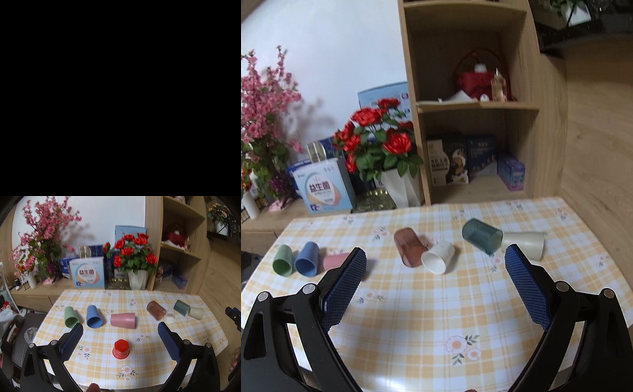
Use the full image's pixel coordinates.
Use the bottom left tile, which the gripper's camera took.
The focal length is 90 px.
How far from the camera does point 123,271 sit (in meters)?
0.570

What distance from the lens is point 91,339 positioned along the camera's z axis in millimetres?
349

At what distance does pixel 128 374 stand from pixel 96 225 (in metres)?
1.072

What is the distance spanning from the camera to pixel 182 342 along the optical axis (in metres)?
0.067

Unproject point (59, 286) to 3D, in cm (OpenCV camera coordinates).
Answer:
(-59.1, -9.6, 76.1)

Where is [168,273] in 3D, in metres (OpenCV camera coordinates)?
(0.517, -0.241, 0.862)

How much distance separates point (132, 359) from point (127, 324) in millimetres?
147

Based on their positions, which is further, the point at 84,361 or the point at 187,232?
the point at 187,232

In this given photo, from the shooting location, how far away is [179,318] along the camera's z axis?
17.56 inches

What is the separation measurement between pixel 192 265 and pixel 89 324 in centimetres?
90.9

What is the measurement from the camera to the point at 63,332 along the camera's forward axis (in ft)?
1.166

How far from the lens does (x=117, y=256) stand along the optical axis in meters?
0.546

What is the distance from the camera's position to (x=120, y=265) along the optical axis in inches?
21.54

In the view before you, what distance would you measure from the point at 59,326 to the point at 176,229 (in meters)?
1.145

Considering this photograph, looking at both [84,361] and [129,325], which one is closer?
[84,361]

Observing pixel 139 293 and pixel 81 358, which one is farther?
pixel 139 293

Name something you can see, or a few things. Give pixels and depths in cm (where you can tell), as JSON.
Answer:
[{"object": "green cup", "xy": [71, 317]}, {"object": "blue-white box", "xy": [87, 274], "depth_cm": 67.7}, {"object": "white cup", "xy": [169, 318], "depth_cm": 42.3}, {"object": "cream cup", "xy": [196, 313], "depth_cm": 41.5}, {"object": "red cup", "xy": [121, 349], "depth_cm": 26.0}, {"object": "blue cup", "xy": [94, 317]}]

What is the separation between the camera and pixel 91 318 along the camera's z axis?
428 mm
